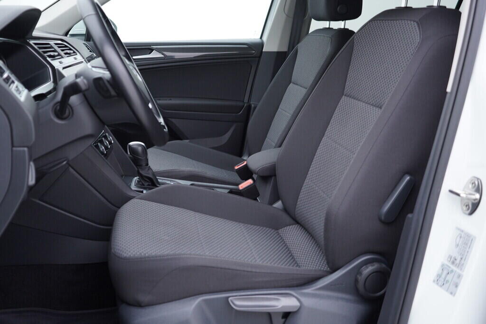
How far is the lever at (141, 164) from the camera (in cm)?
147.7
